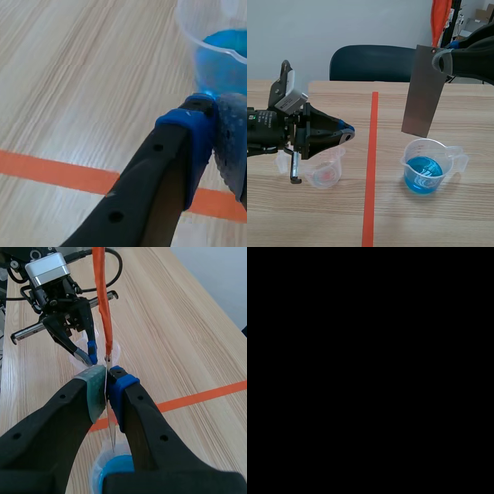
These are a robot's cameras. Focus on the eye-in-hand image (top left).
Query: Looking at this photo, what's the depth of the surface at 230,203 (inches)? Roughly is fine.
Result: Approx. 10 inches.
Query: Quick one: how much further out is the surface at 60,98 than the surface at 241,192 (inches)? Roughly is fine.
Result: Approx. 10 inches.
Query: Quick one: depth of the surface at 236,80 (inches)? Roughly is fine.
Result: Approx. 9 inches.
